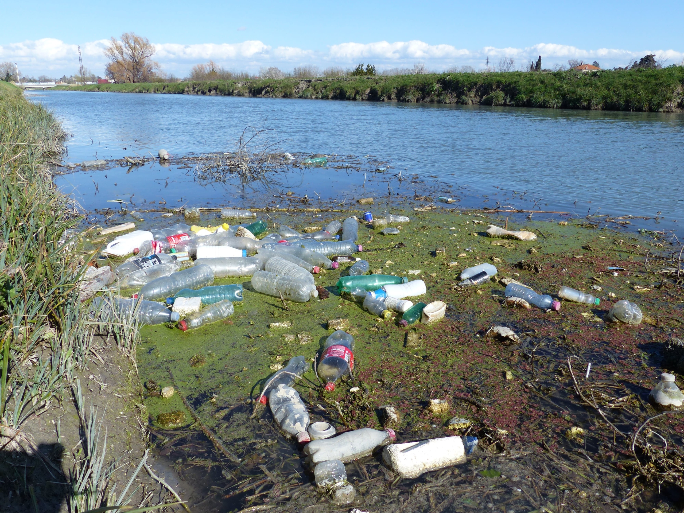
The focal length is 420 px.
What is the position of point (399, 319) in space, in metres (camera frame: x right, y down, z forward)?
(0.50, 0.55, 3.69)

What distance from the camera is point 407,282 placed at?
4.29 m

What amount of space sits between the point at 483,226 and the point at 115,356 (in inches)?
199

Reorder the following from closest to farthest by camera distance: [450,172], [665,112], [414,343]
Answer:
[414,343] → [450,172] → [665,112]

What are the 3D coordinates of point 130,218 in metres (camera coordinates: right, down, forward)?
(-3.20, -0.57, 6.39)

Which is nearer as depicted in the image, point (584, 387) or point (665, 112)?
point (584, 387)

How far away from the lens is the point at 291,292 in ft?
13.3

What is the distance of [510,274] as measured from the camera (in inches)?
180

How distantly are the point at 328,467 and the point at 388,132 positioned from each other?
1540 centimetres

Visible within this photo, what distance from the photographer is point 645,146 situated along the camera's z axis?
1252 centimetres

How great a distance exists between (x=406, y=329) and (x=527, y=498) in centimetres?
167

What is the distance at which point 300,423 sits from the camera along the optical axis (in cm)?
244

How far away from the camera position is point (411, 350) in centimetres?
328

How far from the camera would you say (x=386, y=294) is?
398 cm

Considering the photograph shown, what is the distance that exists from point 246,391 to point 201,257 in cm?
221

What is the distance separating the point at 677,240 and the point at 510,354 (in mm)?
3869

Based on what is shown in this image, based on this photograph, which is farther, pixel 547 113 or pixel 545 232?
pixel 547 113

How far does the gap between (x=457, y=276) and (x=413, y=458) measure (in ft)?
8.66

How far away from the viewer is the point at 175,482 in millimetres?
2098

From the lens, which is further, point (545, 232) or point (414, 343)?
point (545, 232)

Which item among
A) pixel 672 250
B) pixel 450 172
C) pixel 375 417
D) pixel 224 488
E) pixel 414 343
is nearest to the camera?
pixel 224 488

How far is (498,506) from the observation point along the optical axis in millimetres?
2000

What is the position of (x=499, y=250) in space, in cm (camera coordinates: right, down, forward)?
(197, -7, 527)
